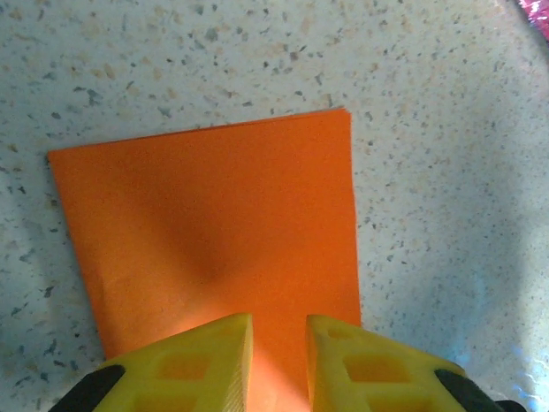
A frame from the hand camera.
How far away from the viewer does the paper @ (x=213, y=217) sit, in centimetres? 10.3 centimetres
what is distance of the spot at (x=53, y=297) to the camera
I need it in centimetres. 8.2 centimetres
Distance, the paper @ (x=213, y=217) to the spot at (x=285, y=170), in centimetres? 3.0 centimetres
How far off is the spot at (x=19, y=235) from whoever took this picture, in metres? 0.076 metres
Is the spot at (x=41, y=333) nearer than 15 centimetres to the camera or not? yep
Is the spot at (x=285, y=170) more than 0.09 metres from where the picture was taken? yep
